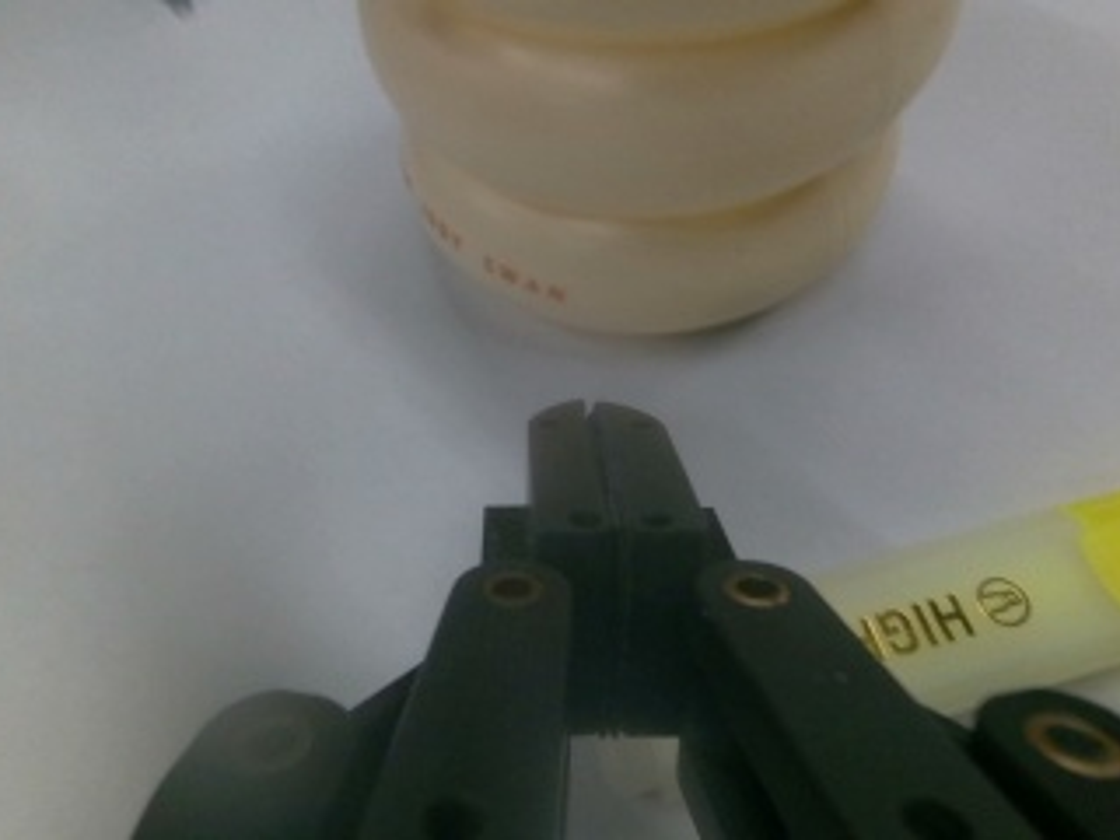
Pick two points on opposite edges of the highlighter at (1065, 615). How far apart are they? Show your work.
True size ≈ 2.4 cm
Edge pixels: (1038, 516), (1082, 674)
Size in the image = √((1082 - 1038)² + (674 - 516)²) = 164 px
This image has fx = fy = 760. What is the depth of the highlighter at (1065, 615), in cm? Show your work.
Distance from the camera = focal length × true size / size in the image = 760 × 2.4 / 164 = 11.1 cm
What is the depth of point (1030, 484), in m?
0.13
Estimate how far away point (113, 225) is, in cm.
18.8
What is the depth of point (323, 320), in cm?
16.6
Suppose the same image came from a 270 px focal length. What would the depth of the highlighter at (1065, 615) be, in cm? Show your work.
Distance from the camera = focal length × true size / size in the image = 270 × 2.4 / 164 = 4.0 cm
